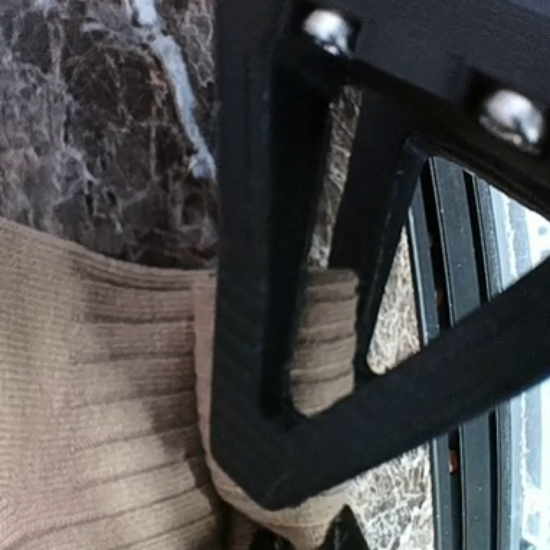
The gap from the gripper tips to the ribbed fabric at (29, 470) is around 6 cm.
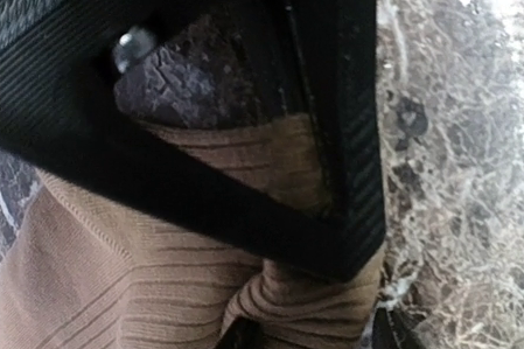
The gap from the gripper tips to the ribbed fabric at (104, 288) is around 8 cm.
